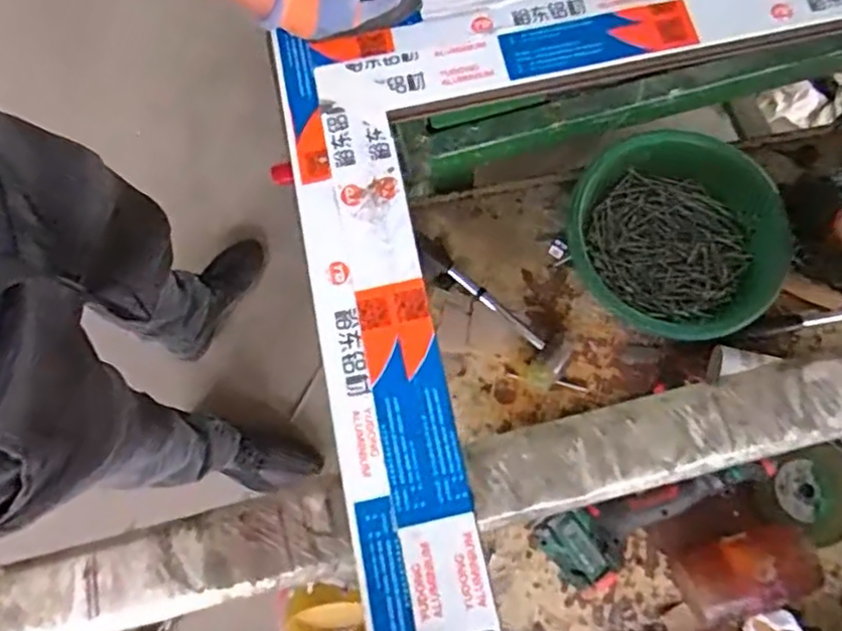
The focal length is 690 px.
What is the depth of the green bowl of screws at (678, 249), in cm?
75.7
